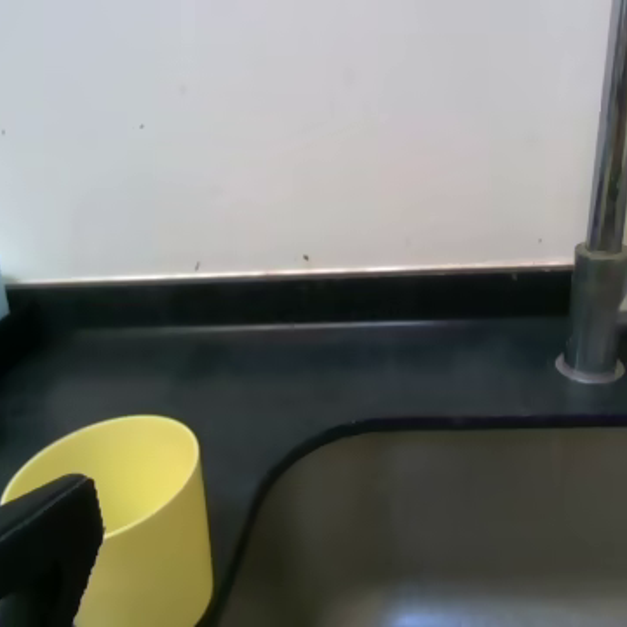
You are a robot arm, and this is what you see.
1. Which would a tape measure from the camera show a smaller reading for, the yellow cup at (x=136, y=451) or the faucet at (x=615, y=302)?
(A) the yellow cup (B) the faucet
(A) the yellow cup
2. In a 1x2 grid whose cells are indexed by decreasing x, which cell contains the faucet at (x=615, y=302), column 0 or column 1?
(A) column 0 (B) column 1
(A) column 0
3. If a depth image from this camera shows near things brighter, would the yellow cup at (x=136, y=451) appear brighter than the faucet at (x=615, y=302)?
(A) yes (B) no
(A) yes
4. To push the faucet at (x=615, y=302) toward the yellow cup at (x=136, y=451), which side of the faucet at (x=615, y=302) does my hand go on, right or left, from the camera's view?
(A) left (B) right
(B) right
